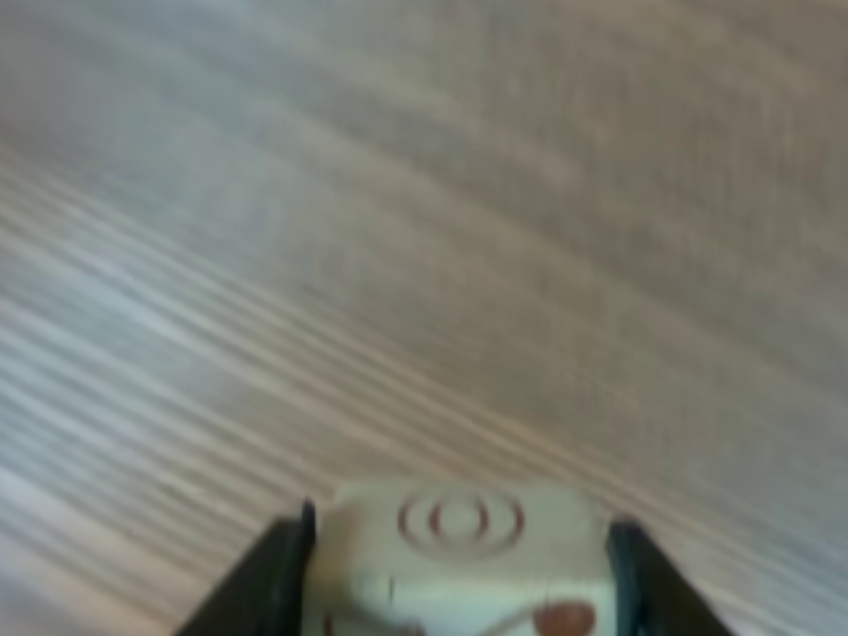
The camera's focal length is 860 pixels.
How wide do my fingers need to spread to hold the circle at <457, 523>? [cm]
Approx. 1.2 centimeters
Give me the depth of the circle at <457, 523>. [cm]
Approx. 8.4 centimeters
